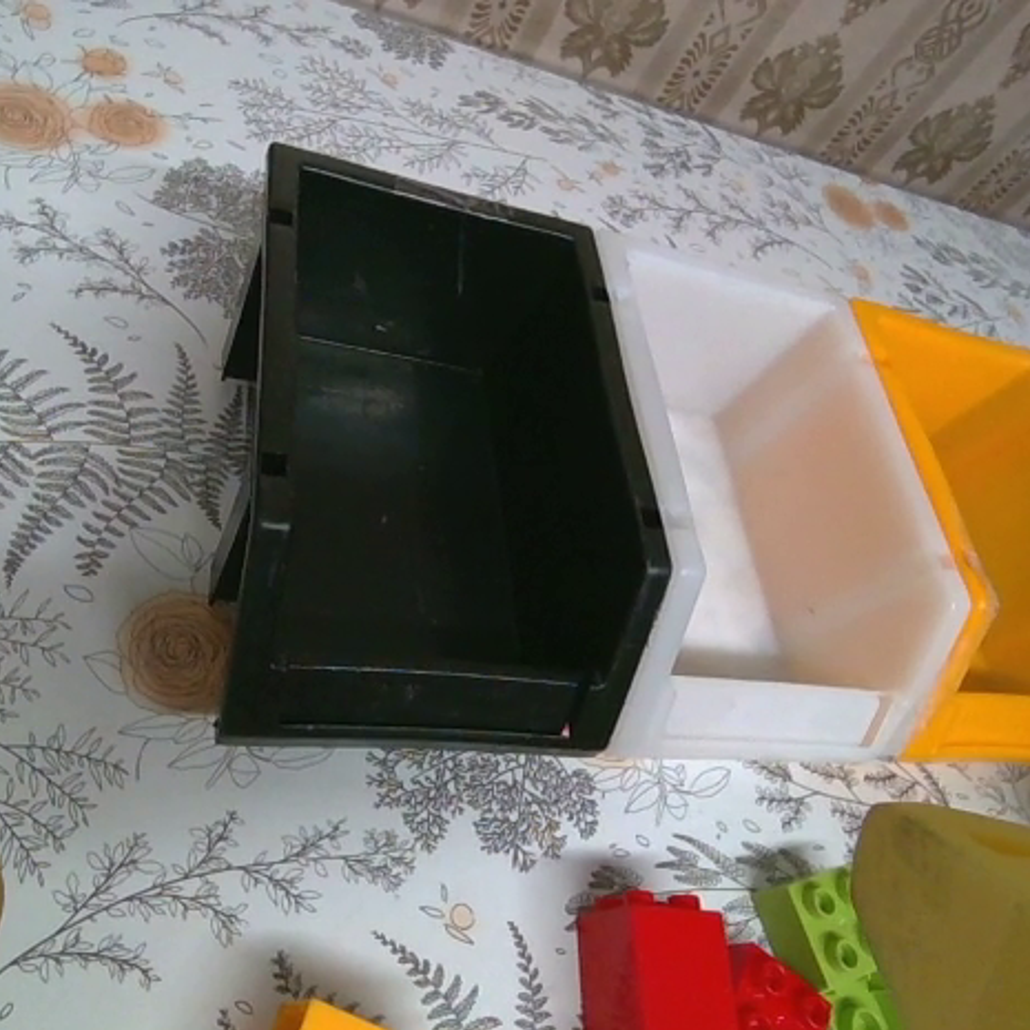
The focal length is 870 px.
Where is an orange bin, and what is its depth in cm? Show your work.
Location: (1000, 441)
Edges: (975, 337), (1023, 760)
Apparent span = sqrt((1023 - 975)**2 + (760 - 337)**2) = 426 px
Actual span ~ 18.1 cm
Distance = focal length * actual span / apparent span = 870 * 18.1 / 426 = 37.0 cm
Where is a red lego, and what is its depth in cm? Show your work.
Location: (654, 962)
Edges: (581, 976), (732, 976)
Apparent span = 732 - 581 = 151 px
Actual span ~ 4.3 cm
Distance = focal length * actual span / apparent span = 870 * 4.3 / 151 = 24.8 cm
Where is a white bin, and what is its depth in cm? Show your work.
Location: (816, 603)
Edges: (781, 289), (791, 759)
Apparent span = sqrt((791 - 781)**2 + (759 - 289)**2) = 470 px
Actual span ~ 18.1 cm
Distance = focal length * actual span / apparent span = 870 * 18.1 / 470 = 33.5 cm
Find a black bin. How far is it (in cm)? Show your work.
Location: (441, 563)
Edges: (432, 742), (462, 195)
Apparent span = sqrt((462 - 432)**2 + (742 - 195)**2) = 548 px
Actual span ~ 18.1 cm
Distance = focal length * actual span / apparent span = 870 * 18.1 / 548 = 28.7 cm
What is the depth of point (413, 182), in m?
0.288
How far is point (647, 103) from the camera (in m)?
0.579
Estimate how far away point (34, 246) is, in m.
0.320
